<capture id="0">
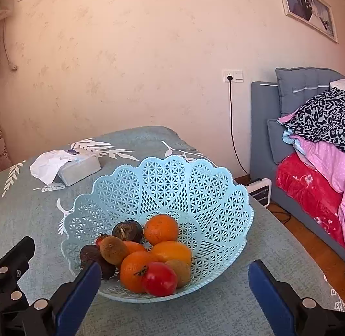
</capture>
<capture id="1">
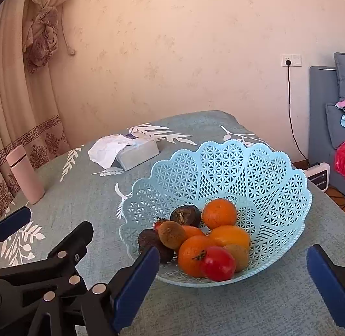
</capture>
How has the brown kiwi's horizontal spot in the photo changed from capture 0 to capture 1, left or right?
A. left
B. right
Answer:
B
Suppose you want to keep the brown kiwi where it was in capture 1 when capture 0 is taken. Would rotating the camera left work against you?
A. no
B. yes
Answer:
A
